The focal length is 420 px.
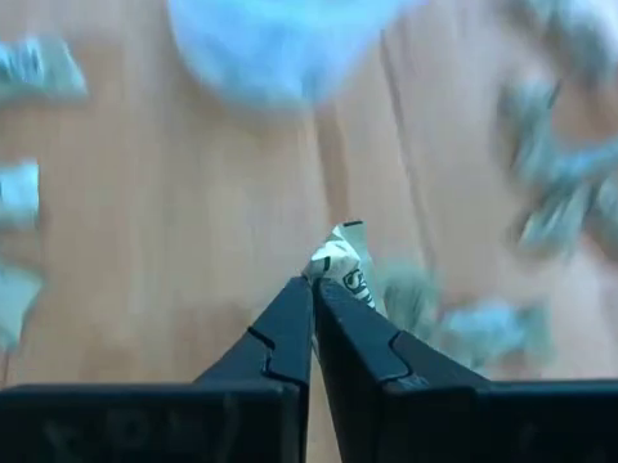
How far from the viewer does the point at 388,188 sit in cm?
20.5

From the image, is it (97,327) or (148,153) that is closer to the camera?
(97,327)

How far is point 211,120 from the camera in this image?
0.630 ft

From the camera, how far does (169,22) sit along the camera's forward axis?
0.201m

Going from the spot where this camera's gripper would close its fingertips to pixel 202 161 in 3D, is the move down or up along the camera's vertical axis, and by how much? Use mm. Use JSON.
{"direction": "up", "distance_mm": 49}

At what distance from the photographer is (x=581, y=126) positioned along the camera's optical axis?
246mm

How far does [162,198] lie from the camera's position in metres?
0.176

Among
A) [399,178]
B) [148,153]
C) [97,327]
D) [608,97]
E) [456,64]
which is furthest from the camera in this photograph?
[608,97]

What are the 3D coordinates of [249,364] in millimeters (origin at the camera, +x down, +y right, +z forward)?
(20, -9, 63)

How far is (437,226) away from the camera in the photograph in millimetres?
205

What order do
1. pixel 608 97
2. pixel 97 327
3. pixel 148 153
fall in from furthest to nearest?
1. pixel 608 97
2. pixel 148 153
3. pixel 97 327

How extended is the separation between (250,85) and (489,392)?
184 mm

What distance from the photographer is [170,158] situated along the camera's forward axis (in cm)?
18.2

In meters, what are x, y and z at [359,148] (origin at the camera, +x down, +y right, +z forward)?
(-0.040, 0.024, 0.207)

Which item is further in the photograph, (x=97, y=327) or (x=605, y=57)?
(x=605, y=57)

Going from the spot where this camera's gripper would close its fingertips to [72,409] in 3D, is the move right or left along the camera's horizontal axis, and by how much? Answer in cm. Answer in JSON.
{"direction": "left", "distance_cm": 2.3}

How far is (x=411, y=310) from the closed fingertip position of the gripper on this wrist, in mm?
84

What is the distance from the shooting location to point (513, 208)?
218mm

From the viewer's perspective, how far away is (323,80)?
8.31 inches

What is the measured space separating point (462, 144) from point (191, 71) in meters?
0.141

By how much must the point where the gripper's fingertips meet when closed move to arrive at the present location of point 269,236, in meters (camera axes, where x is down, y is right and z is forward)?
(-0.016, -0.021, 0.074)

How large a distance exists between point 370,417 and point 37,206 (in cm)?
15.8

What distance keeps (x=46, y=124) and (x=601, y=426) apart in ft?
0.667

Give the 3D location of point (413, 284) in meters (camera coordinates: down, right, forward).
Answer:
(0.023, 0.045, 0.186)

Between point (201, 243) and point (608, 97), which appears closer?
point (201, 243)

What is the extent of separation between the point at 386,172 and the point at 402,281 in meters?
0.054

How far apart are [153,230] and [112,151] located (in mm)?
40
